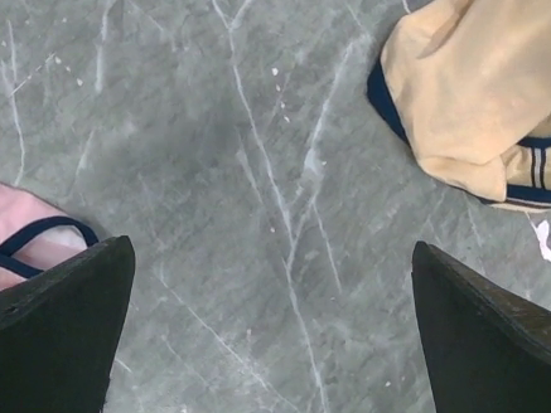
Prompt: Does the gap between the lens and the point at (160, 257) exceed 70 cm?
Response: No.

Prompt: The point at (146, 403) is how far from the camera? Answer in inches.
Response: 12 in.

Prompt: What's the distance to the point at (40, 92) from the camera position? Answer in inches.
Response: 12 in.

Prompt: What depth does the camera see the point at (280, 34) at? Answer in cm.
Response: 33 cm.

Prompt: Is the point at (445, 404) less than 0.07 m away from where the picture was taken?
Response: No.

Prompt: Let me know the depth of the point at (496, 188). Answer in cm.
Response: 33 cm.

